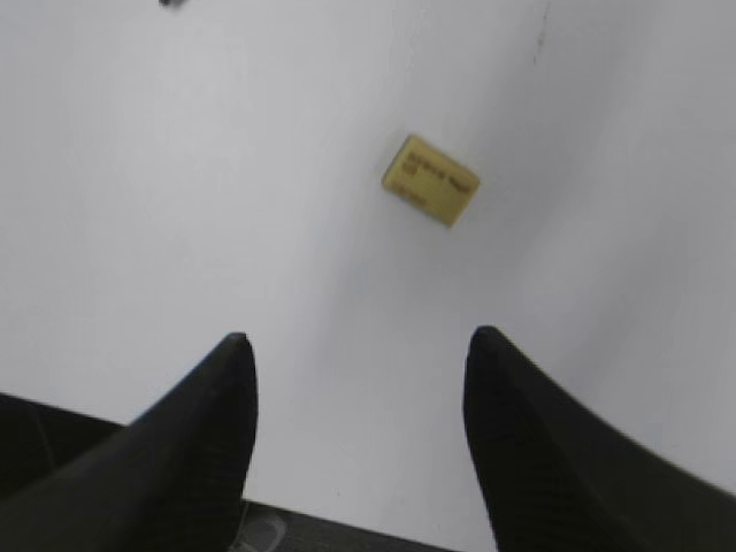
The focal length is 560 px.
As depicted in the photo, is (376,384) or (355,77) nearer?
(355,77)

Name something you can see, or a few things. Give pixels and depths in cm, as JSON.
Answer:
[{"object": "eraser", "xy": [430, 179], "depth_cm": 21.1}]

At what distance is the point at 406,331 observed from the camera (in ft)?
0.807

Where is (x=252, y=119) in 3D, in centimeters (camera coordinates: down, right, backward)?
(-5.1, -4.4, -21.1)

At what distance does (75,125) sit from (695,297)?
0.259 m

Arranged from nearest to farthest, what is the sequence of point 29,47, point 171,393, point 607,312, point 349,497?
point 171,393 < point 29,47 < point 607,312 < point 349,497

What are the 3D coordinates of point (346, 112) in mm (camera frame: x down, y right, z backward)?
(-54, -9, -212)

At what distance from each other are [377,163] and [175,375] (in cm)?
13.0

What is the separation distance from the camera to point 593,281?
0.240 metres

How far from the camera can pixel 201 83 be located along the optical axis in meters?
0.206

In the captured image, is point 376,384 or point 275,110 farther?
point 376,384

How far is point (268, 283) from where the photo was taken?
236 millimetres

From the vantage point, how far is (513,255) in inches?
9.24

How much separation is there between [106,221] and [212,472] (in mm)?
163

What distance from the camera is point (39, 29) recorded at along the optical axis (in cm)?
19.8

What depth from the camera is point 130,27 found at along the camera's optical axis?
0.652ft

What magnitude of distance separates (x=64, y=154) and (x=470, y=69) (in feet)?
0.508

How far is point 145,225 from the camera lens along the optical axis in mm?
225
